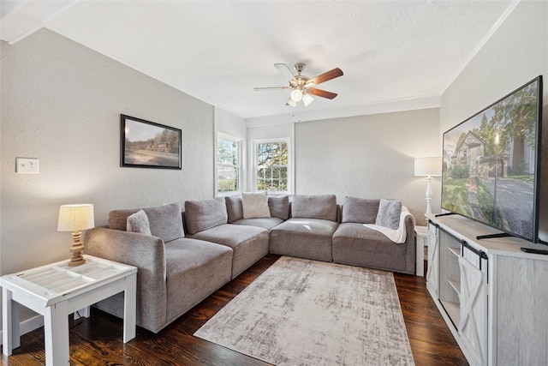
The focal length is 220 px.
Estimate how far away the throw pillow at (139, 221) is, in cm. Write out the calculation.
Endpoints: (140, 209), (140, 234)
Real size ≈ 23.3 cm
Apparent size = 234 - 209 = 25 px
Distance from the camera = focal length · real size / apparent size = 220 · 23.3 / 25 = 205.0 cm
